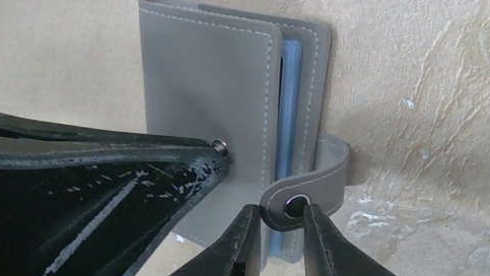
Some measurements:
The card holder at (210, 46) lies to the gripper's left.
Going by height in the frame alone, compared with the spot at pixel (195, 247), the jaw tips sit higher.
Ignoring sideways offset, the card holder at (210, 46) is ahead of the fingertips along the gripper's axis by 0.056 m.
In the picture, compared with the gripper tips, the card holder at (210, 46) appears higher.
